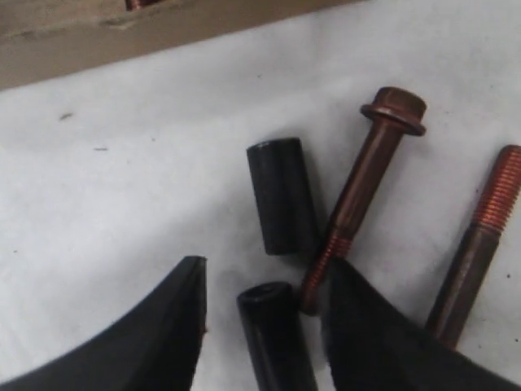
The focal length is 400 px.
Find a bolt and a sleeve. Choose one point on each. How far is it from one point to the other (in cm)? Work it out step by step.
Bolt: at (363, 186), depth ≈ 12.4 cm
Sleeve: at (273, 334), depth ≈ 11.9 cm
Difference across the image ≈ 5.1 cm
Depth difference = 12.4 - 11.9 = 0.5 cm
Distance = sqrt(difference across the image^2 + depth difference^2) = sqrt(5.1^2 + 0.5^2) = 5.1 cm
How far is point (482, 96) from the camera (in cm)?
13.3
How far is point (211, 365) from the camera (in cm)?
13.4
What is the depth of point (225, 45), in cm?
13.7
